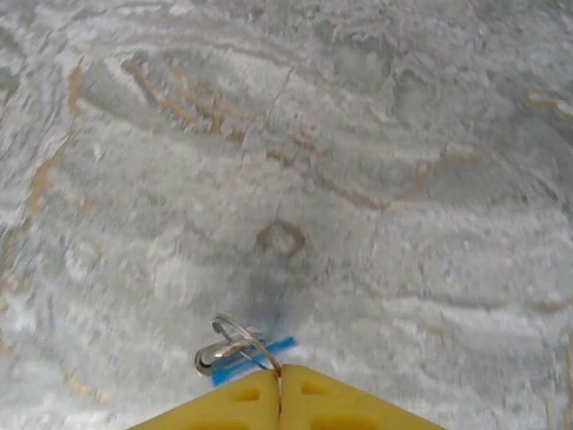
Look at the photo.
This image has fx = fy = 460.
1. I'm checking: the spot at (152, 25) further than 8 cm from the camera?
Yes
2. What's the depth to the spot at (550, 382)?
About 14.9 cm
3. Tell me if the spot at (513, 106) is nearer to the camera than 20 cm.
Yes
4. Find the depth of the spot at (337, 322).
About 14.5 cm
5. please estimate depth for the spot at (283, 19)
About 13.2 cm
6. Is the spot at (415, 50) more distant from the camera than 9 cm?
Yes
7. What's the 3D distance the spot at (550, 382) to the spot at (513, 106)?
About 8.8 cm
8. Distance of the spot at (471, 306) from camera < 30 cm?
Yes
